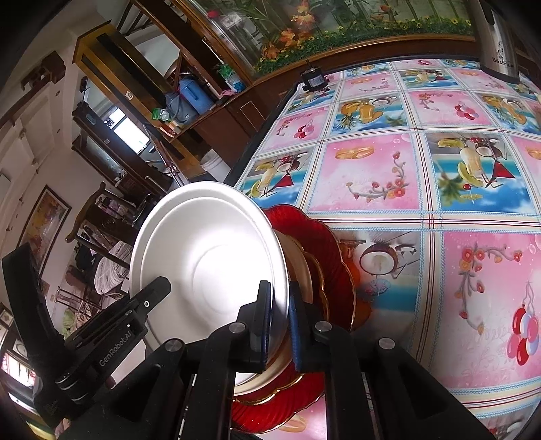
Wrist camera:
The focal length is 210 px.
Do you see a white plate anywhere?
yep
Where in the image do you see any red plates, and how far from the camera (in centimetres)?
(x=325, y=267), 13.8 centimetres
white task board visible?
nope
